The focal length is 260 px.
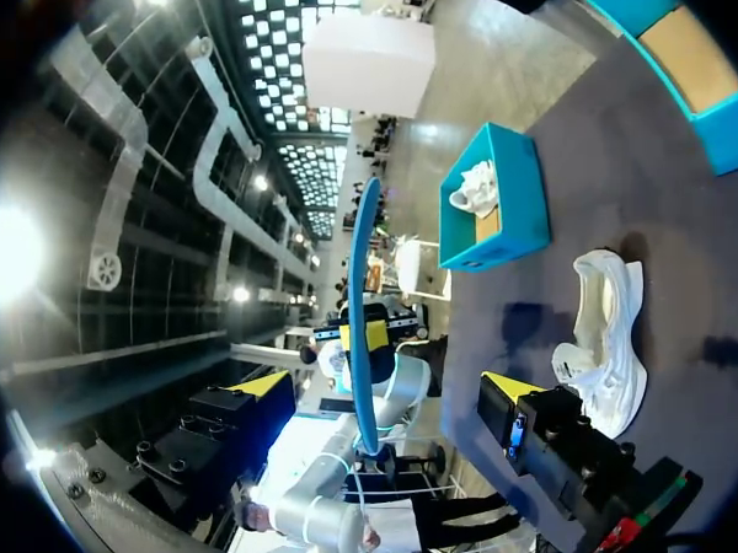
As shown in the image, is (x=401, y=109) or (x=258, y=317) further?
(x=258, y=317)

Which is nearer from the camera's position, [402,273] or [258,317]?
[402,273]

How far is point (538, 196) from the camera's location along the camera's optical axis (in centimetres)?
47.2

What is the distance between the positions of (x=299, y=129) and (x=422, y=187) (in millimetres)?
4851

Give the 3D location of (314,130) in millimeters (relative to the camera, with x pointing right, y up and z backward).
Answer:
(-1733, 4438, -6899)

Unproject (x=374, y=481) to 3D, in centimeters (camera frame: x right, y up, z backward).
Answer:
(1.6, -245.8, -240.2)

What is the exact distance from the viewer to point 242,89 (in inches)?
187.48

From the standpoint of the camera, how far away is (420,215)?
4.49 m

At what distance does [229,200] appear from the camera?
588.4cm

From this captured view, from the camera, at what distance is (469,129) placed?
8.425ft

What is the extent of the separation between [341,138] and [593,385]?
8342mm

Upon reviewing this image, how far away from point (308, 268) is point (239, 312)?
2586mm

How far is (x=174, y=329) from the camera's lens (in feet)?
14.29

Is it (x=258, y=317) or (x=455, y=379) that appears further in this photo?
(x=258, y=317)

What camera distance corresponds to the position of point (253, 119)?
5903mm

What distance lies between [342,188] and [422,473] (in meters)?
7.45

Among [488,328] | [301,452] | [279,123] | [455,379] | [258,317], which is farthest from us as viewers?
[258,317]

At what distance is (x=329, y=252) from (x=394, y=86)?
5144 mm

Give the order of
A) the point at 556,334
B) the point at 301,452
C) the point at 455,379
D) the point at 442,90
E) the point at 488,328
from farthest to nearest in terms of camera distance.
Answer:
1. the point at 442,90
2. the point at 301,452
3. the point at 455,379
4. the point at 488,328
5. the point at 556,334

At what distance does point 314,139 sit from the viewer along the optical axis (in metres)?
7.21

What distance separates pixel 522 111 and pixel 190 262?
247.66 inches

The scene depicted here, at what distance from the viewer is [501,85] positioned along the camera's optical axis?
1.77m

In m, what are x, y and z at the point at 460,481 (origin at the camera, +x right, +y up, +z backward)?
(0.865, -2.028, -1.844)
